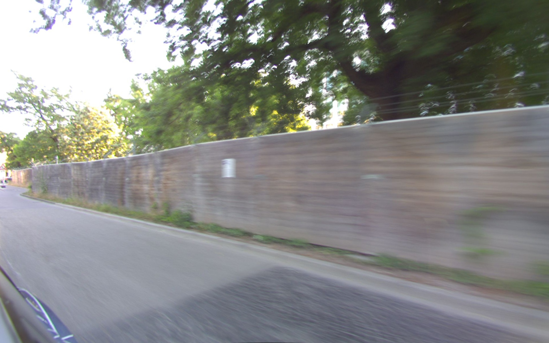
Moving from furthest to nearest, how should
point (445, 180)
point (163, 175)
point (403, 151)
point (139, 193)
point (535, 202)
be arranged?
point (139, 193), point (163, 175), point (403, 151), point (445, 180), point (535, 202)

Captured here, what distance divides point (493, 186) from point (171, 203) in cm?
772

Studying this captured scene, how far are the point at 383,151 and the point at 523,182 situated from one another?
1.68 metres

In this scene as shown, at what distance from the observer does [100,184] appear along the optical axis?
1267 cm

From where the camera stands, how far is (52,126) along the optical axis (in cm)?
2936

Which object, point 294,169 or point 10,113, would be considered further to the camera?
point 10,113

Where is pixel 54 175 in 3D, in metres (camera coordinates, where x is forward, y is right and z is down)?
(17.82, -13.47, 0.31)

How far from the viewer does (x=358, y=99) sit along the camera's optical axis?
4405 millimetres

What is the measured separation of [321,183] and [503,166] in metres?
2.54

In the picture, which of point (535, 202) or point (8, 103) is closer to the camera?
point (535, 202)

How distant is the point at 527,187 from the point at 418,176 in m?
1.16

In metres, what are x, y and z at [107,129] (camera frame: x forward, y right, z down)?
(21.25, -12.10, -2.96)

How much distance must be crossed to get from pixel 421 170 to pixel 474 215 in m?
0.83

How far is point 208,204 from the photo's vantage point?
23.7 feet

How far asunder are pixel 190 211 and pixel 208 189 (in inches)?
40.2

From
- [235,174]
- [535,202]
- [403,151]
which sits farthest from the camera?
[235,174]

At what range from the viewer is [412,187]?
4140 millimetres

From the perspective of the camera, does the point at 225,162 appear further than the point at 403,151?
Yes

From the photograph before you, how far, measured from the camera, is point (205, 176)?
7306mm

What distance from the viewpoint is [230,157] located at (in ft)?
22.0

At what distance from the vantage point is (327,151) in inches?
199

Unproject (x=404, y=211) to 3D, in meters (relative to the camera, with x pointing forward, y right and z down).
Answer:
(4.17, 1.96, 0.58)

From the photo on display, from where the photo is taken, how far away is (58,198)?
16.6m
